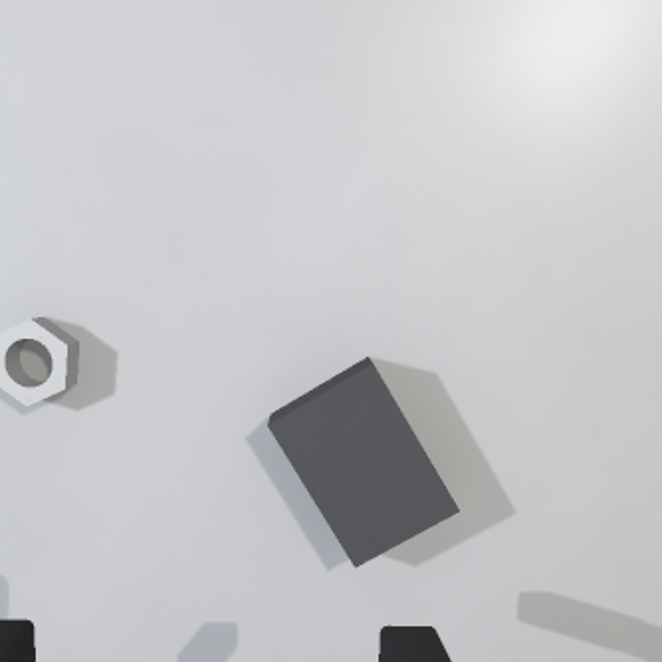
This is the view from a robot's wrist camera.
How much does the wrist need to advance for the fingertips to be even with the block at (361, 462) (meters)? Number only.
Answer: 0.096
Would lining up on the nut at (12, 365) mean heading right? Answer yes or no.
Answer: no
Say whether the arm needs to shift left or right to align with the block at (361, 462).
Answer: right
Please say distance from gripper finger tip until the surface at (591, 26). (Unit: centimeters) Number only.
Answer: 21.7
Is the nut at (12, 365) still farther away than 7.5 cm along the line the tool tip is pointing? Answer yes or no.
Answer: yes
